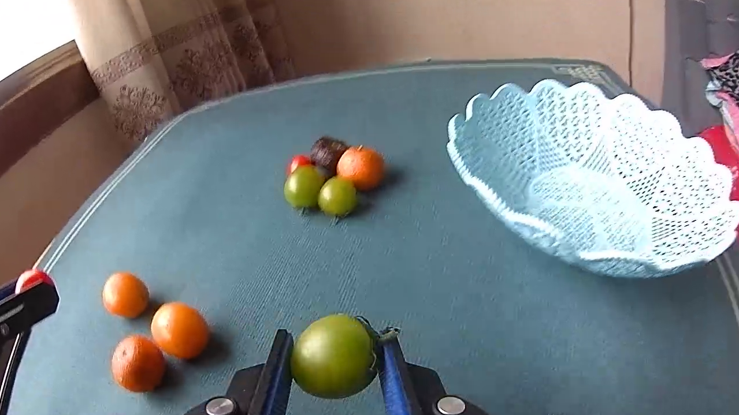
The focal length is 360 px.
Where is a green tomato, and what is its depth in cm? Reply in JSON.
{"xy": [333, 363], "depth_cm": 10.4}
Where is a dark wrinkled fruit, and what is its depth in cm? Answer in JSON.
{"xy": [327, 150], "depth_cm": 31.6}
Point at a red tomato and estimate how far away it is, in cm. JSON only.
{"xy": [32, 277], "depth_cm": 14.2}
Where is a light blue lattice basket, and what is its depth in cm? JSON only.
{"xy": [600, 181], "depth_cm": 22.6}
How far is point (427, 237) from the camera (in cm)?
24.6
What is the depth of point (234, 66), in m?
0.998
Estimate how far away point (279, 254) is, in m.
0.273
